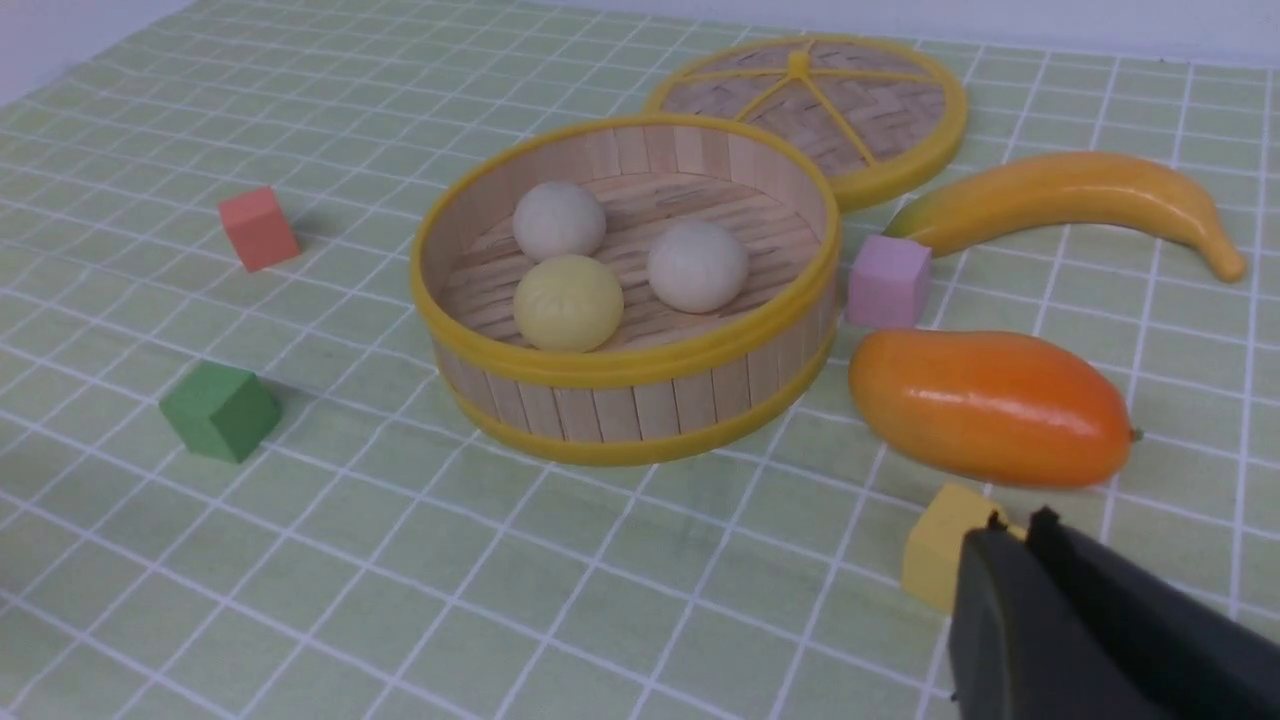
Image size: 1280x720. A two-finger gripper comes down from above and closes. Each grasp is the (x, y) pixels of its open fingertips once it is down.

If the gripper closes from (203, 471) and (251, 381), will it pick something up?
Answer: Yes

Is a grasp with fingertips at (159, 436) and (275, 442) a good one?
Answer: Yes

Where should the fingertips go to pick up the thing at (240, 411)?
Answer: [[185, 478], [268, 376]]

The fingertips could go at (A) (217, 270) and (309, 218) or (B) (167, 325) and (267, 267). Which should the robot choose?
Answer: A

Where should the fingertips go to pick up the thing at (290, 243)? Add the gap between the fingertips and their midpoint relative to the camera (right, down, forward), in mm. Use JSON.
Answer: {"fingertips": [[203, 262], [332, 227]], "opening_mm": 82, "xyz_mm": [-251, -85, 585]}

